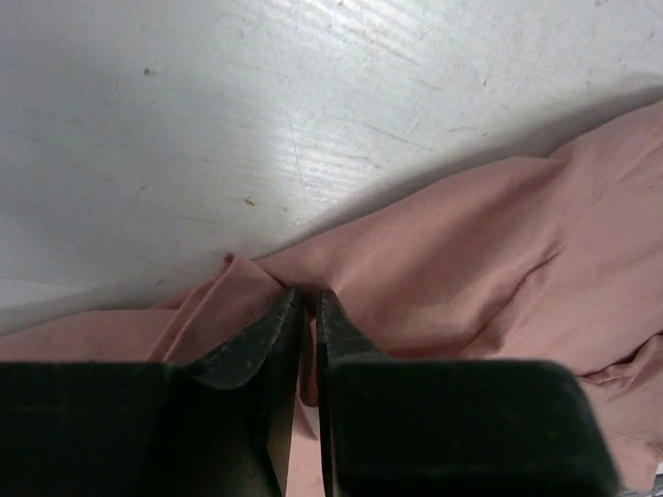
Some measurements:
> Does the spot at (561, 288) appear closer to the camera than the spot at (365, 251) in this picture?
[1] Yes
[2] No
2
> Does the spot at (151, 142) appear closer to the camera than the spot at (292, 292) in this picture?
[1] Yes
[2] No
1
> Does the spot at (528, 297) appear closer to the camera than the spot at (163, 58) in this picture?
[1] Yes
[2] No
2
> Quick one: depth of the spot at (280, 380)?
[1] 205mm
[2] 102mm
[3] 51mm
2
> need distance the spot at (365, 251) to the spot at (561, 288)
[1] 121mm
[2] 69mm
1
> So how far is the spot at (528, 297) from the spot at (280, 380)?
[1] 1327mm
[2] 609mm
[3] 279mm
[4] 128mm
4
